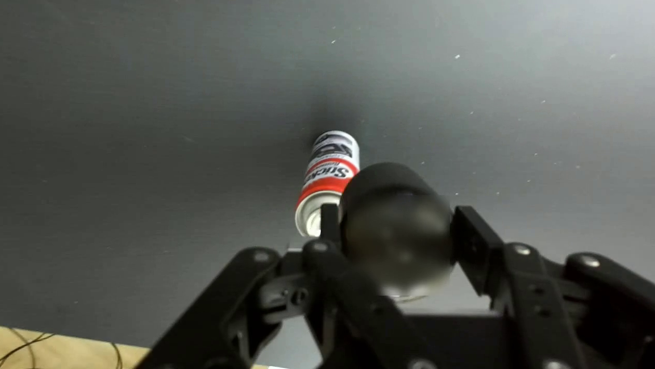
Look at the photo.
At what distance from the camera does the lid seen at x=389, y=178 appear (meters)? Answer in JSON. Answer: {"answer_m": 0.166}
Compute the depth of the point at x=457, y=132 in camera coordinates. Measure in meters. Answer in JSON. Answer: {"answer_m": 0.405}
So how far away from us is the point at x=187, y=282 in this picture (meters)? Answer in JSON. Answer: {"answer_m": 0.523}
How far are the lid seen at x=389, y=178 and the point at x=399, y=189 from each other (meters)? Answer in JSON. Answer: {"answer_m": 0.010}
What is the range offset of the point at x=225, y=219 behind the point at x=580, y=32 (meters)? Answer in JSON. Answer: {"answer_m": 0.117}
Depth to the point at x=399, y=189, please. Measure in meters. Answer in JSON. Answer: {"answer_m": 0.158}
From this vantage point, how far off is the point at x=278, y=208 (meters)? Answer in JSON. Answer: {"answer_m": 0.461}
